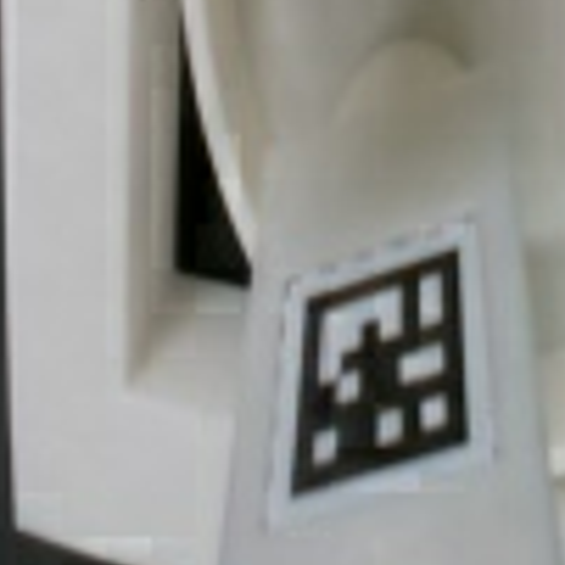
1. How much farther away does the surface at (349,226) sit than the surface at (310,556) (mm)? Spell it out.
Twenty-seven millimetres
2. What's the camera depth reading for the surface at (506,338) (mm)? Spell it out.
Ninety-eight millimetres
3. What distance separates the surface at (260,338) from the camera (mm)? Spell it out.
One hundred fourteen millimetres
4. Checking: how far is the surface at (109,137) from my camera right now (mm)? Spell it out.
One hundred fifty millimetres
